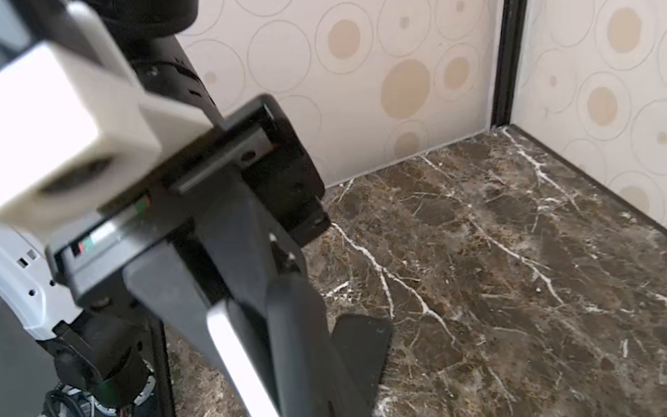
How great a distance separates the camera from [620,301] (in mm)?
562

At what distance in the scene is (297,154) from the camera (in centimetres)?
18.5

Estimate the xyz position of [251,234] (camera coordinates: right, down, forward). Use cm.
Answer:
(-2.8, 0.9, 15.6)

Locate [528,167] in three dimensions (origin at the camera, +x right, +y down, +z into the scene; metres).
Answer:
(0.351, -0.066, 0.802)

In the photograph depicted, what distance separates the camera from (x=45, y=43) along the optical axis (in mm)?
90

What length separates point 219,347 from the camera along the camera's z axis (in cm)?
13.8

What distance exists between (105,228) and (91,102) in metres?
0.085

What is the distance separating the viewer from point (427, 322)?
1.894 ft

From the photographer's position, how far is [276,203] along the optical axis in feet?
0.639

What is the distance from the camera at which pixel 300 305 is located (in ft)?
0.455

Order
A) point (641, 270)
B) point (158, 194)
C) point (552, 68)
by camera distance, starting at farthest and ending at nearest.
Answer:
point (552, 68) → point (641, 270) → point (158, 194)

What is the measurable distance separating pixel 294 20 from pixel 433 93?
1.013 ft

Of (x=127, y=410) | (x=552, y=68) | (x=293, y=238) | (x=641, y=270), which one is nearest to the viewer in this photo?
(x=293, y=238)

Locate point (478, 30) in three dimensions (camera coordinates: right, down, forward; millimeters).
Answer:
(274, -307, 863)

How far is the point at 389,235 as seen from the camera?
0.713 m

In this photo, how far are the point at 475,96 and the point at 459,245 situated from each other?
384mm

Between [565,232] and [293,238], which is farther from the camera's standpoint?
[565,232]

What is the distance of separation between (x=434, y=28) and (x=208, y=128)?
74.3 centimetres

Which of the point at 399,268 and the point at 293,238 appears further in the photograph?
the point at 399,268

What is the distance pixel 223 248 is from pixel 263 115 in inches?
1.96

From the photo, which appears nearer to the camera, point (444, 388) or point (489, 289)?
point (444, 388)

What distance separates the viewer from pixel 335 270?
670 mm

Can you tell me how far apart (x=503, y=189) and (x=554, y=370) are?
0.333 meters
